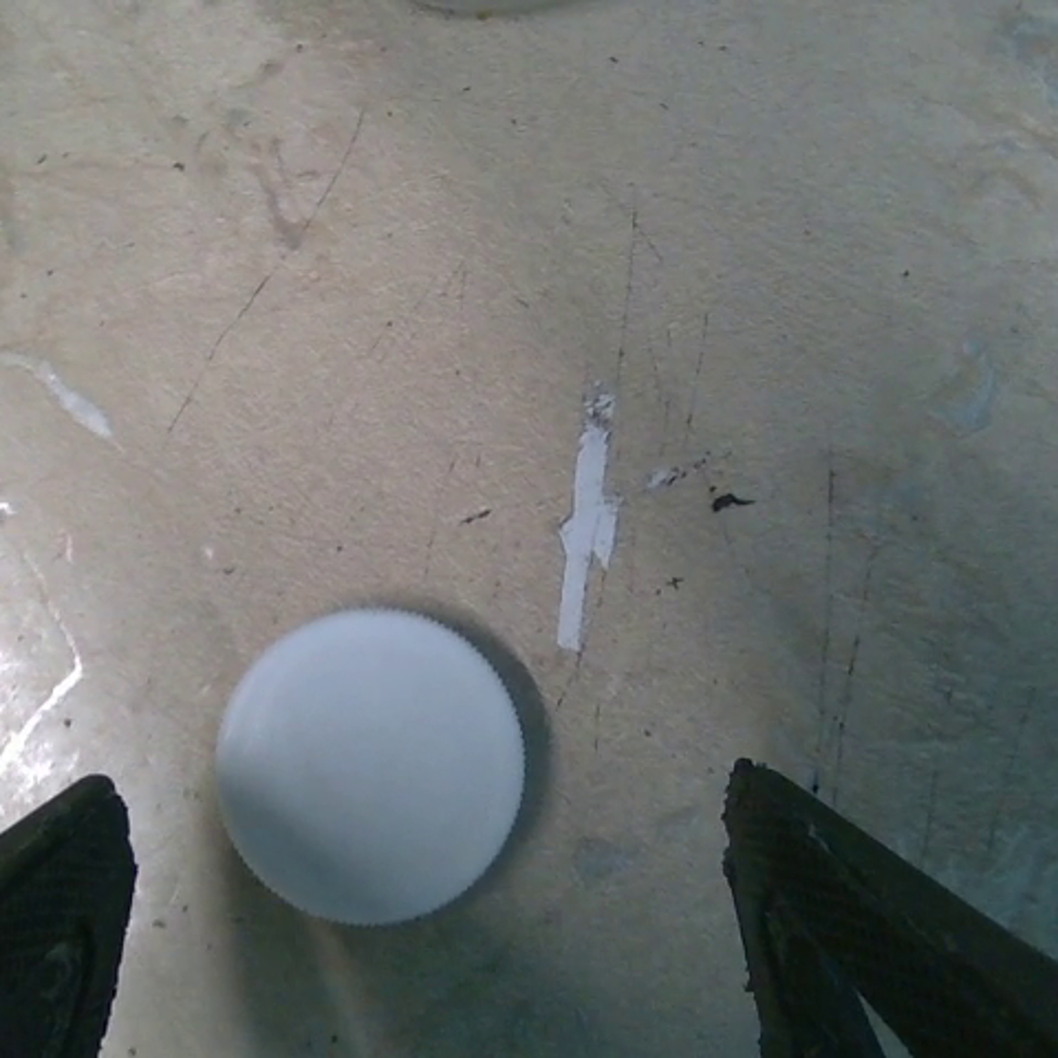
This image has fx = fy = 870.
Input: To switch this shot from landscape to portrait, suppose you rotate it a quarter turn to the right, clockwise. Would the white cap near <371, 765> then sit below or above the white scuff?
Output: above
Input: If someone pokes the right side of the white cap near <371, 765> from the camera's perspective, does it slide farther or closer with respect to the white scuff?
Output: farther
